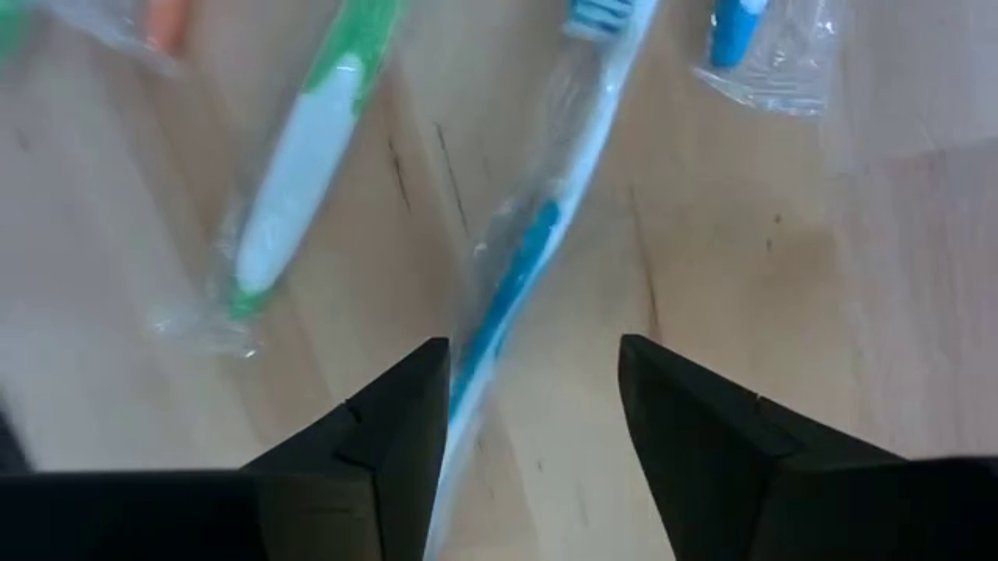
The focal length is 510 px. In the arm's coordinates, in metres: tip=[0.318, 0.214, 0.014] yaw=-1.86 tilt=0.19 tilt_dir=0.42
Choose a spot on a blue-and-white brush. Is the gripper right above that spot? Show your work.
Blue-and-white brush: pixel (523, 267)
Spot straight below the gripper: (547, 328)
Gap right in the picture ≈ -0.006 m
Gap up in the picture ≈ 0.017 m
Picture right, in the arm's axes = (cos(yaw), sin(yaw)) = (cos(-1.86), sin(-1.86)) = (-0.285, -0.958)
Picture up, in the arm's axes = (-sin(yaw), cos(yaw)) = (0.958, -0.285)
Move = gap right × picture right + gap up × picture up = -0.006 × (-0.285, -0.958) + 0.017 × (0.958, -0.285) = (0.018, 0.001) m
Goal = tip + move = (0.318, 0.214) + (0.018, 0.001) = (0.336, 0.215) m
Distance to move = √(0.018² + 0.001²) = 0.018 m
Lined up (within 0.02 m)? 0.018 < 0.02, so yes
